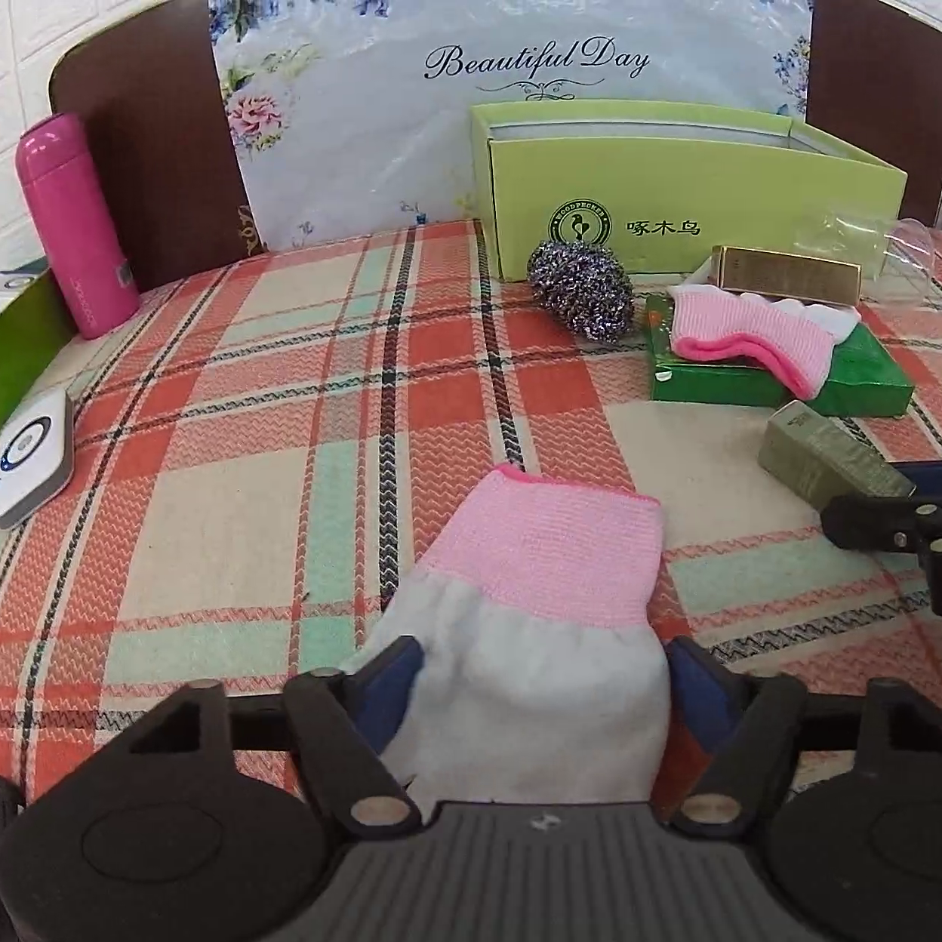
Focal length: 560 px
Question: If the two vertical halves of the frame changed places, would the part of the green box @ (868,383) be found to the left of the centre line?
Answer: Yes

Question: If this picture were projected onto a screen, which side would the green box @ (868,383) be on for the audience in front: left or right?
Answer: Right

